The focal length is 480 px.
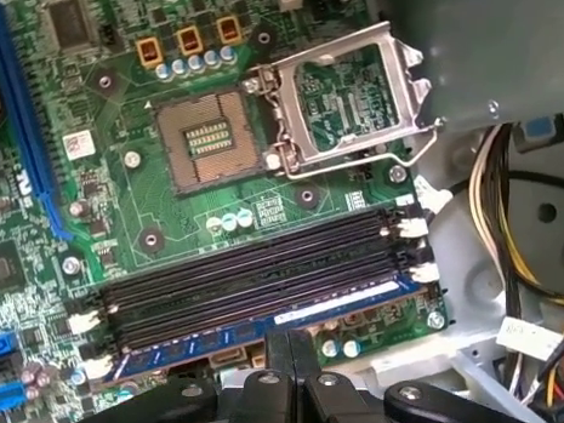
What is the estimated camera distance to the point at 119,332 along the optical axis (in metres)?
0.215

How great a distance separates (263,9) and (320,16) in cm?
2.6

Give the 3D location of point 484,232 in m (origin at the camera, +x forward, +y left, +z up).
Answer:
(0.238, -0.098, -0.010)

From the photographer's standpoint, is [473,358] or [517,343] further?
[473,358]

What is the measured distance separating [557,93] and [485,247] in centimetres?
12.9

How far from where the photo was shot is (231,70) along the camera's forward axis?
0.216 meters

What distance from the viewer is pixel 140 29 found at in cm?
21.1

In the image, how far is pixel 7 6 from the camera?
205mm

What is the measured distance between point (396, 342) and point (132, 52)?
0.184 meters

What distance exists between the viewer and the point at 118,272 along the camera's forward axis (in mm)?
219

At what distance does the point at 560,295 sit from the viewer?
0.733 feet

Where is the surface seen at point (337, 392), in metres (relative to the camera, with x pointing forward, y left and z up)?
(0.112, -0.013, -0.042)

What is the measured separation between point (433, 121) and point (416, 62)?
26 mm

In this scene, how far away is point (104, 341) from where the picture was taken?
208mm

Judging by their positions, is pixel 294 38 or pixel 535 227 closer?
pixel 294 38

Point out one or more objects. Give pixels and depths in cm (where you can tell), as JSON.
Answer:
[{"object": "processor socket", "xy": [211, 141], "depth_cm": 21.7}, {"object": "ram", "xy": [266, 325]}]

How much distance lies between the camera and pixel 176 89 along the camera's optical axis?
21.5cm
